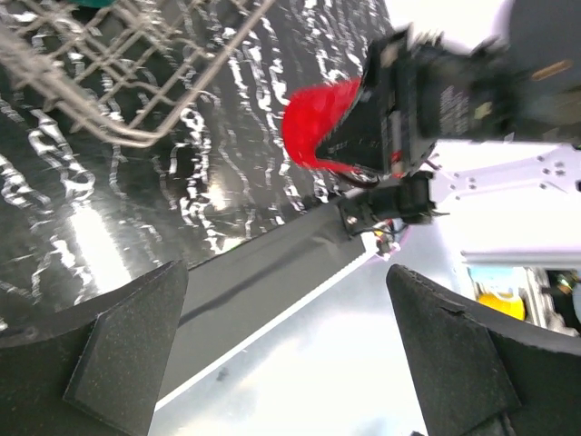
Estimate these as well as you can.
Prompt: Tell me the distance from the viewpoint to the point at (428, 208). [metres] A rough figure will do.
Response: approximately 0.55 metres

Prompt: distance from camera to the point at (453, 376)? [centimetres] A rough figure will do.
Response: approximately 9 centimetres

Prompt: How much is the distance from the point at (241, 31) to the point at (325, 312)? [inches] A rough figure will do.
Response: approximately 17 inches

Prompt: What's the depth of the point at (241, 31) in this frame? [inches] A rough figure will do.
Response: approximately 17 inches

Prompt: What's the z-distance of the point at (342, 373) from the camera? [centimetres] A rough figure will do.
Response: approximately 60 centimetres

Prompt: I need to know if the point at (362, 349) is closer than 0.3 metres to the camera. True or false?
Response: false

